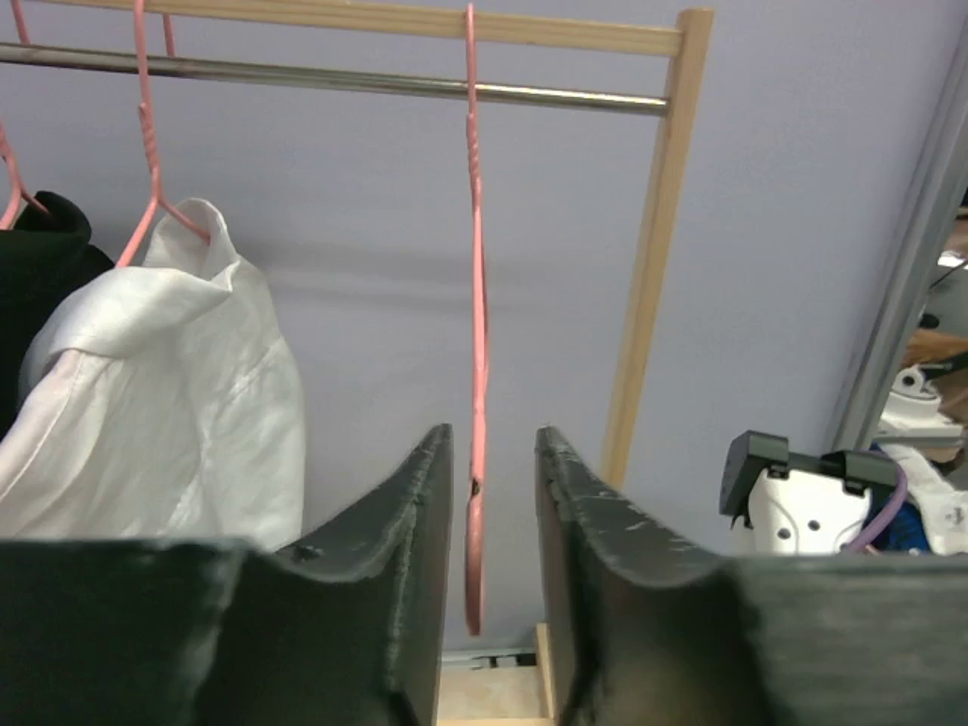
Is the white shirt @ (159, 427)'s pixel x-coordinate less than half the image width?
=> yes
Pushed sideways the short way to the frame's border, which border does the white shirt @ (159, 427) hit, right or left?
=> left
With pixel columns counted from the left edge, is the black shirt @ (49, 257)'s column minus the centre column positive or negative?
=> negative
